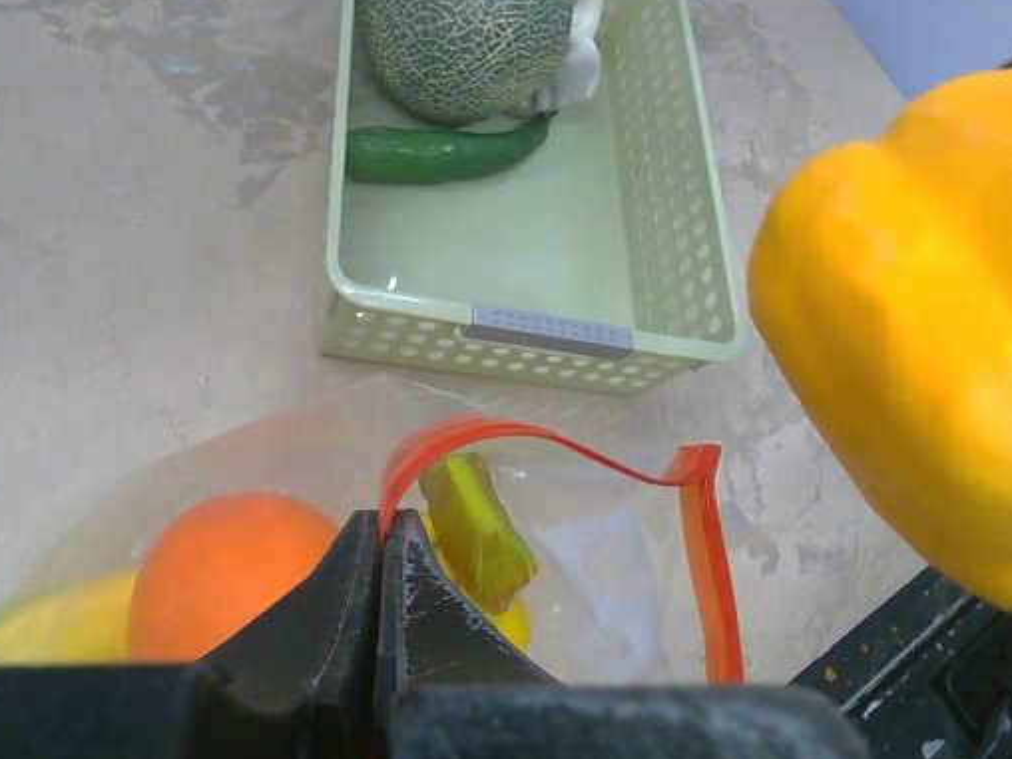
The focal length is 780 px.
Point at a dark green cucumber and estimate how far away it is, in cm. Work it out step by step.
Location: (449, 150)
Edges: (447, 129), (450, 182)
Size in pixels = sqrt((450 - 447)**2 + (182 - 129)**2) = 53 px
Actual size ~ 3.0 cm
Depth = focal length * actual size / size in pixels = 780 * 3.0 / 53 = 44.2 cm
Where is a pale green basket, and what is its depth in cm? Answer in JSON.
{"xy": [548, 323], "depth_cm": 34.6}
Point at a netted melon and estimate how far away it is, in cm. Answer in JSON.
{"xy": [465, 10], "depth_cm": 39.2}
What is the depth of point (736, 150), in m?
0.562
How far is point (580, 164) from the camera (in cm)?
50.2
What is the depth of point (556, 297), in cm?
45.8
